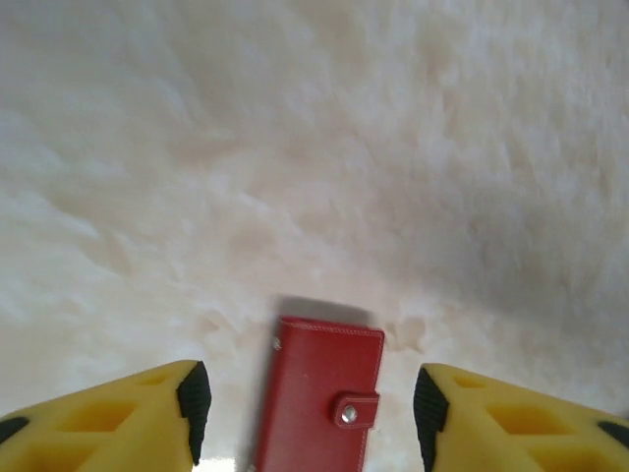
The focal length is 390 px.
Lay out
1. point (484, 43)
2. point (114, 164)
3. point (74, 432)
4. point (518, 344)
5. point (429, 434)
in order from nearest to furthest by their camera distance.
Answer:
point (74, 432), point (429, 434), point (114, 164), point (484, 43), point (518, 344)

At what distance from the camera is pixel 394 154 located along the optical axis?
0.911ft

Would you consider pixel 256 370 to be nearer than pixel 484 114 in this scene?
Yes

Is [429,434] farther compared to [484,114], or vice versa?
[484,114]

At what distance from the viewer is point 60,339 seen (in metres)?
0.18

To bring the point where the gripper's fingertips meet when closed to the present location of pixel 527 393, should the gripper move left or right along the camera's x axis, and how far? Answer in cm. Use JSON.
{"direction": "right", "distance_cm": 4.1}

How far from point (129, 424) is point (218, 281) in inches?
6.15

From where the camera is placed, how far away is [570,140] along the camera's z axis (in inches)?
15.45

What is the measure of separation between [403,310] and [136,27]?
241 mm

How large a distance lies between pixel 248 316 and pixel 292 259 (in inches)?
1.71

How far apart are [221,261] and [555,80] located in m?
0.38

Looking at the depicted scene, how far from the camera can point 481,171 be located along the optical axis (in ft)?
1.06

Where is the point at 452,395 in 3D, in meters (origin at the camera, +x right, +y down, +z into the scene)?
(0.028, 0.031, 0.075)

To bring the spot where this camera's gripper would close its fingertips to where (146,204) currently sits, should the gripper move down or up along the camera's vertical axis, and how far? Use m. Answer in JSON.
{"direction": "up", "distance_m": 0.052}

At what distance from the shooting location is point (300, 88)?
24.0 centimetres

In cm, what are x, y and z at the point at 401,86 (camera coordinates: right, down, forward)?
(6.8, -11.2, 28.0)

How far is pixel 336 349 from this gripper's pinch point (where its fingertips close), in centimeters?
14.5

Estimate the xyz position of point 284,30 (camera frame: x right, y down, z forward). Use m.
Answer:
(-0.014, -0.127, 0.234)

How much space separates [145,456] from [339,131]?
0.735 ft

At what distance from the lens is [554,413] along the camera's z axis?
2.65 inches

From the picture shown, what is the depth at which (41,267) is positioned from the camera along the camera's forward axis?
0.578 feet

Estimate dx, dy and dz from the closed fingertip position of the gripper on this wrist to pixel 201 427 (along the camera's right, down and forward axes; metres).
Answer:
(-0.027, 0.012, 0.001)

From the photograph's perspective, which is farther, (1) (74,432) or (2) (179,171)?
(2) (179,171)

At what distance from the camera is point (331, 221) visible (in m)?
0.25

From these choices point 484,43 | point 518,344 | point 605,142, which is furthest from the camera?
point 605,142

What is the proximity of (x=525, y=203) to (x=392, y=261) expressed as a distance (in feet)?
0.55

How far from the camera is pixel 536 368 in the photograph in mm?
368
